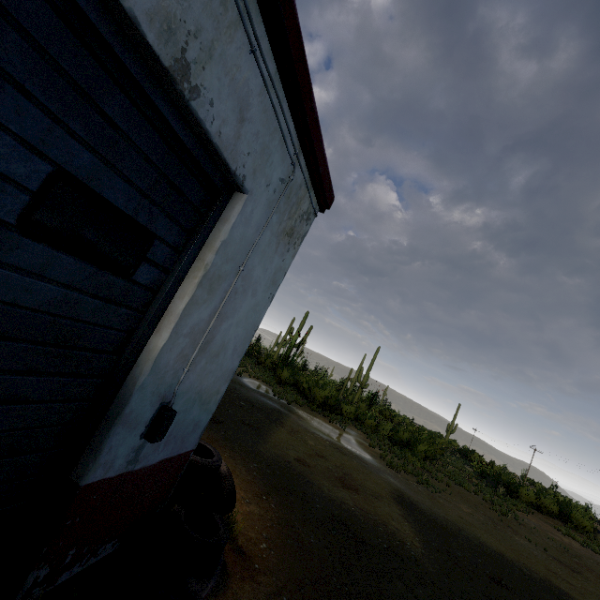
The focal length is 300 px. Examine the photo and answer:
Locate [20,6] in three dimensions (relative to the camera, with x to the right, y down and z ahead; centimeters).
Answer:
(-101, -106, 109)

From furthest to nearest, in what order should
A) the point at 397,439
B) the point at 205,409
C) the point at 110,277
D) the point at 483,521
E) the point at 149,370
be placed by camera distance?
the point at 397,439 → the point at 483,521 → the point at 205,409 → the point at 149,370 → the point at 110,277

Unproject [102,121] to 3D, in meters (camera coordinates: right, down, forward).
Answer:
(-0.96, -0.87, 1.46)

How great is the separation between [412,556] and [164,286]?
712cm

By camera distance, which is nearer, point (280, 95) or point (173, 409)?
point (280, 95)

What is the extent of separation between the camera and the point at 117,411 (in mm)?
2111

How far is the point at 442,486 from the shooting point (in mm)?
16156

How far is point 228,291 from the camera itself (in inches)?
106

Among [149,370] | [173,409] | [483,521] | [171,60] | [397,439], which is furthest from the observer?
[397,439]

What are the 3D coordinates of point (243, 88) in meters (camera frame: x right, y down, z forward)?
(-0.37, -1.36, 1.94)

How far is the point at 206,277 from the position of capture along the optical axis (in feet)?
7.71

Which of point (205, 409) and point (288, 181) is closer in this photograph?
point (288, 181)

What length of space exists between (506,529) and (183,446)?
55.5 feet

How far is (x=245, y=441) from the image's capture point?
7.58 meters

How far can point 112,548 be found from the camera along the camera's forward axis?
264 centimetres

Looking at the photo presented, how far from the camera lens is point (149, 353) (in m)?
2.18

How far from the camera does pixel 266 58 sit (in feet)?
6.61

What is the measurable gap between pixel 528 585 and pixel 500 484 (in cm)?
2309

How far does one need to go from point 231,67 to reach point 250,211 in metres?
0.98

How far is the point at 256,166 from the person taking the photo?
7.74 feet

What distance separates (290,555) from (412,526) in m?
4.99

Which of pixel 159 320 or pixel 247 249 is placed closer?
pixel 159 320

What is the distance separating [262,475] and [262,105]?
21.3ft
